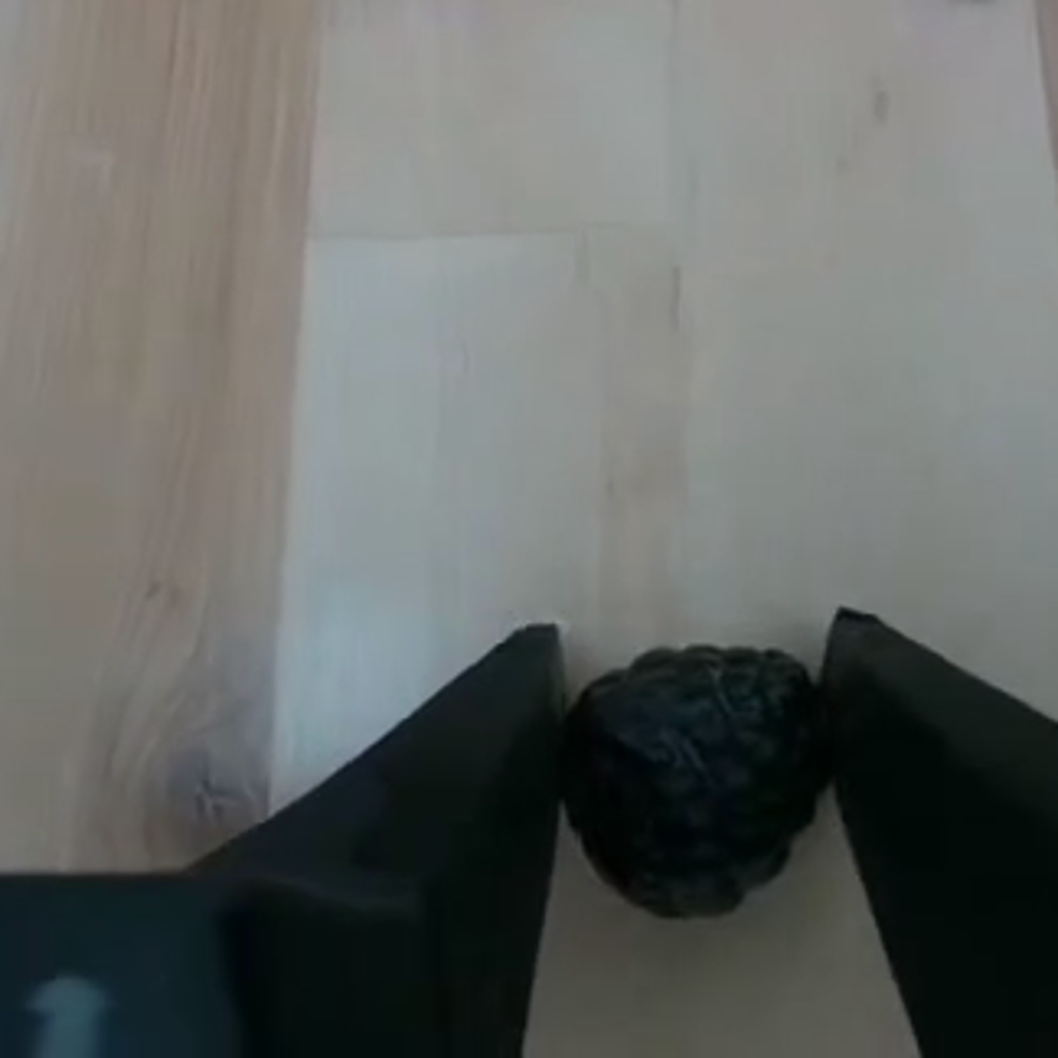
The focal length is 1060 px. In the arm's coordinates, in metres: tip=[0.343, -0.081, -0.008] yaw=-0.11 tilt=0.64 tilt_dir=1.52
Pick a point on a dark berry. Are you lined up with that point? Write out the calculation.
Dark berry: at (690, 778)
Where the gripper would land if it went straight down: (686, 665)
Error right in the image ≈ -0.001 m
Error up in the image ≈ -0.011 m
Image right, in the arm's axes = (cos(yaw), sin(yaw)) = (cos(-0.11), sin(-0.11)) = (0.994, -0.110)
Image up, in the arm's axes = (-sin(yaw), cos(yaw)) = (0.110, 0.994)
Move = error right × image right + error up × image up = -0.001 × (0.994, -0.110) + (-0.011) × (0.110, 0.994) = (-0.002, -0.011) m
Target = tip + move = (0.343, -0.081) + (-0.002, -0.011) = (0.341, -0.092) m
Length of the move = √((-0.002)² + (-0.011)²) = 0.011 m
Lined up (within 0.02 m)? 0.011 < 0.02, so yes
